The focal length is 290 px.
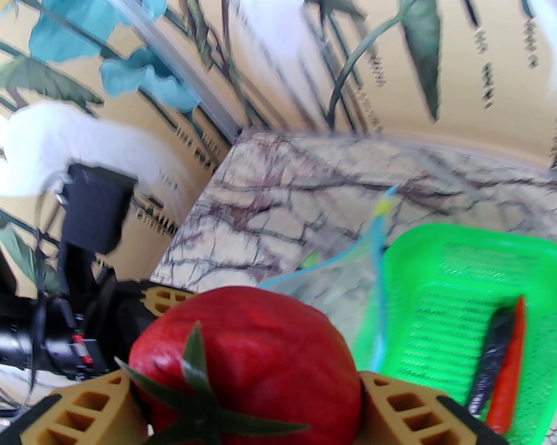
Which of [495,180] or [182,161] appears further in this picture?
[182,161]

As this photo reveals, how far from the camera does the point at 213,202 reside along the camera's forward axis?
63.8 cm

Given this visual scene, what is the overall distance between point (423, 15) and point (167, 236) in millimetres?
711

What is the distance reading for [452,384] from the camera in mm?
238

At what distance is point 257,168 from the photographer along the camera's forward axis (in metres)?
0.62

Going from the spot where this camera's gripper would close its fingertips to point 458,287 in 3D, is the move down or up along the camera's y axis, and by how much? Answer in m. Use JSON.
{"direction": "down", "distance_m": 0.030}

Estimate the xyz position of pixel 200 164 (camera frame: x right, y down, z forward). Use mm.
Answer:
(-131, -158, 744)

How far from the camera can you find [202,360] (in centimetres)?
6.5

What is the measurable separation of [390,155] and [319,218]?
0.566 feet

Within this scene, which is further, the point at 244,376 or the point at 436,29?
the point at 436,29

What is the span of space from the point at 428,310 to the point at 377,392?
30.9cm

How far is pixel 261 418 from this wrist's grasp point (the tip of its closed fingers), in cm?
3.0

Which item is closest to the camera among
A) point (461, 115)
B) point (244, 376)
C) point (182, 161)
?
point (244, 376)

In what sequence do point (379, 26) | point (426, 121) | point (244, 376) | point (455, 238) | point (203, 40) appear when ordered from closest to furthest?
point (244, 376)
point (455, 238)
point (379, 26)
point (426, 121)
point (203, 40)

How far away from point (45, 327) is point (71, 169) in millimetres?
103

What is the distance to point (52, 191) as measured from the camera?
48.4cm

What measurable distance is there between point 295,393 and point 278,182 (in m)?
0.52

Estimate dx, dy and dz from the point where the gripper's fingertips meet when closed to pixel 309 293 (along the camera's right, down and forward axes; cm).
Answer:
(8.3, 5.1, 32.5)

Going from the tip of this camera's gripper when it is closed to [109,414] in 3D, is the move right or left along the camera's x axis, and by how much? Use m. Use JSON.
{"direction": "left", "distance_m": 0.039}

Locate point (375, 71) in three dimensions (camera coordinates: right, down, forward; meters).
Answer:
(0.201, -0.249, 0.389)

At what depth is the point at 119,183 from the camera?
0.436 feet

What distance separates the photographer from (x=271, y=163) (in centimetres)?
60.5

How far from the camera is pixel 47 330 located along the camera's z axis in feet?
0.46

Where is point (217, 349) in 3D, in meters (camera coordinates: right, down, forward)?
(-0.008, 0.030, 0.067)

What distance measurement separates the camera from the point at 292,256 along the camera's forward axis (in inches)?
18.29

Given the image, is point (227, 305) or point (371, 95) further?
point (371, 95)

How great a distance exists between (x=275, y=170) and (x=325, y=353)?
53.8 cm
